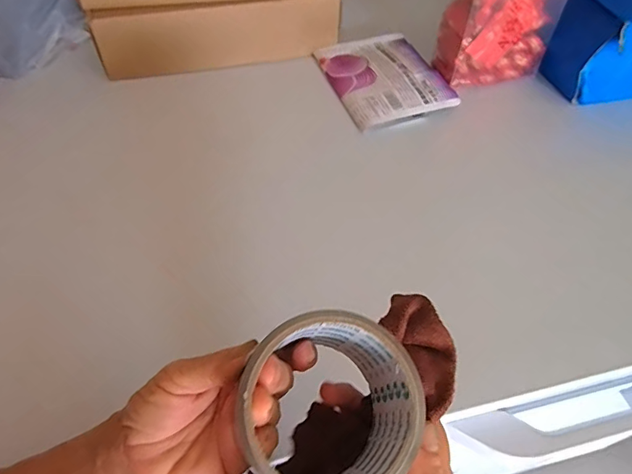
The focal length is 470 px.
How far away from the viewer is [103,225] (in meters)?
0.538

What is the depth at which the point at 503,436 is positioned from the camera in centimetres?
39.5

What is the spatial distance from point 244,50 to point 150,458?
540 millimetres

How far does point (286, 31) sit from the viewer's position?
63.3 centimetres

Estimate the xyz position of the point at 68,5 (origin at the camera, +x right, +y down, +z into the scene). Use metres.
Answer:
(-0.338, -0.316, 0.634)

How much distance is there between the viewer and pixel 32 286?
508 mm

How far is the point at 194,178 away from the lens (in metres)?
0.578

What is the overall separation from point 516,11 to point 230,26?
0.358m

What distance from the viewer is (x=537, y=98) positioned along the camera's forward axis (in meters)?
0.640

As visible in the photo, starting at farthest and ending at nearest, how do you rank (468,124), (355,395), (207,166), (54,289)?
1. (468,124)
2. (207,166)
3. (54,289)
4. (355,395)

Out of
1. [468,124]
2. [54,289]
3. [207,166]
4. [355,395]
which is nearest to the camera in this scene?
[355,395]

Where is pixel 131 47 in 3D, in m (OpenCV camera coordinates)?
(-0.237, -0.244, 0.597)

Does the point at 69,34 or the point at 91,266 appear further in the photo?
the point at 69,34

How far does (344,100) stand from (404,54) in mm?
131

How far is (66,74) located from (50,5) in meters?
0.090

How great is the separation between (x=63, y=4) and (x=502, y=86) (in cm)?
61.2

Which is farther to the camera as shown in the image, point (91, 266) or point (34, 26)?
point (34, 26)

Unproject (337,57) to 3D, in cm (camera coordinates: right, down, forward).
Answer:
(3.0, -25.2, 65.3)

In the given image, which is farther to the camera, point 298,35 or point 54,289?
point 298,35

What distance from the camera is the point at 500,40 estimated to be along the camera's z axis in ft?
1.902

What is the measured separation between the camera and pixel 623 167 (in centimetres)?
61.9

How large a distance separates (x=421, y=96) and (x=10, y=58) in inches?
20.32

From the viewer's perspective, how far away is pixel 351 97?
1.944 feet
